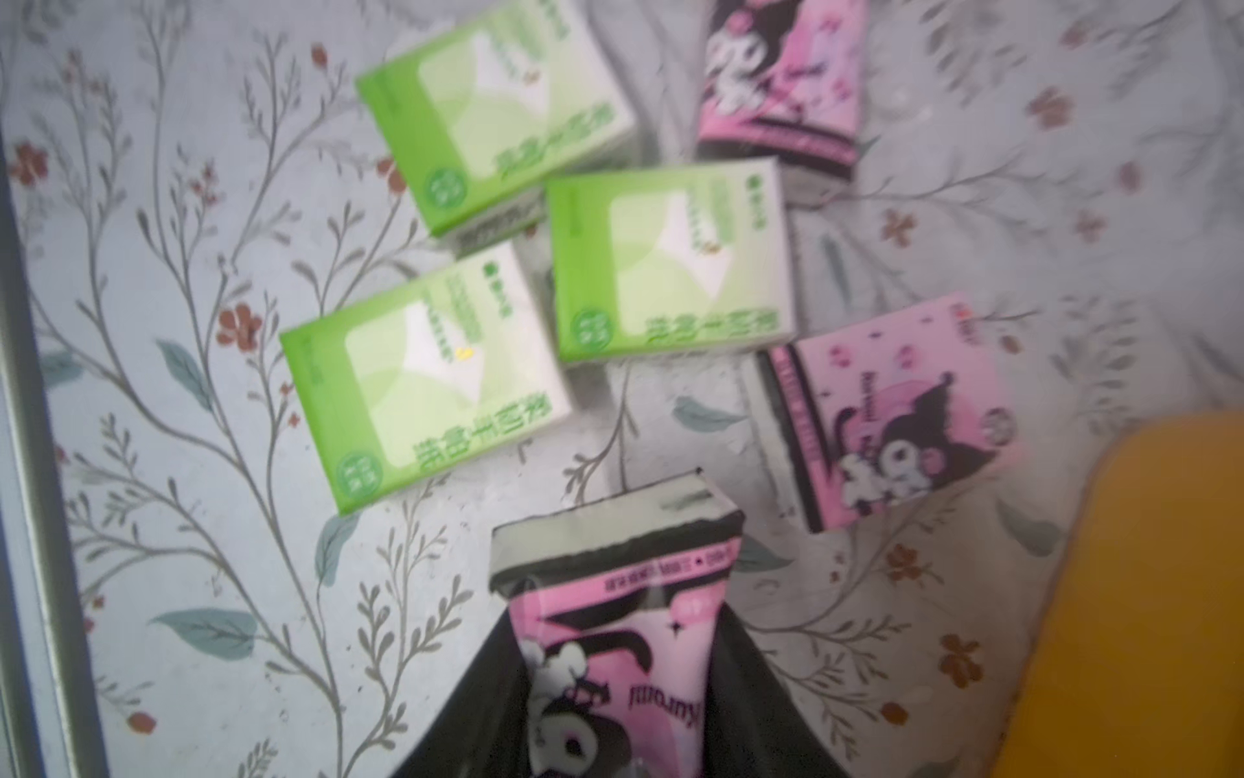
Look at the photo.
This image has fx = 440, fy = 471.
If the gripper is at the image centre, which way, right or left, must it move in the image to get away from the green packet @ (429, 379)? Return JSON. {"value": "right"}
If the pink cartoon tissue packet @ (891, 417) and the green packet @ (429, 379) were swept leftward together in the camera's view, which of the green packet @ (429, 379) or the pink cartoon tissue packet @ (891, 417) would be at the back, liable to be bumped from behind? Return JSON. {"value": "the pink cartoon tissue packet"}
